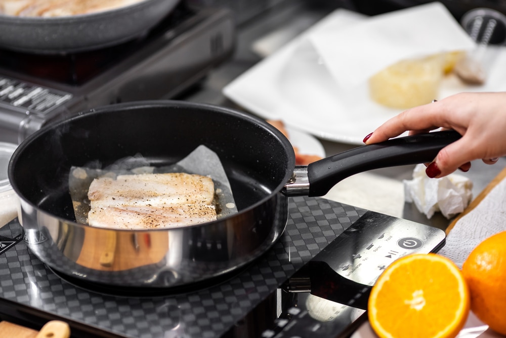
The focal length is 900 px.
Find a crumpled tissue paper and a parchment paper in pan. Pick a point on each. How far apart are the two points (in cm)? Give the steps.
Crumpled tissue paper: pixel (438, 193), depth ≈ 86.0 cm
Parchment paper in pan: pixel (140, 165), depth ≈ 85.5 cm
Offset in the image plane ≈ 28.6 cm
Depth offset = 86.0 - 85.5 = 0.5 cm
Total distance = √(offset in the image plane² + depth offset²) = √(28.6² + 0.5²) = 28.6 cm
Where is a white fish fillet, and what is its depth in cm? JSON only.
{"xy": [151, 201], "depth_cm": 78.4}
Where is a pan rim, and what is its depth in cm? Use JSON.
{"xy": [155, 104], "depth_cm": 82.8}
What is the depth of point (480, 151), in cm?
71.3
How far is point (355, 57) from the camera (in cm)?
110.3
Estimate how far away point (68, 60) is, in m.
0.960
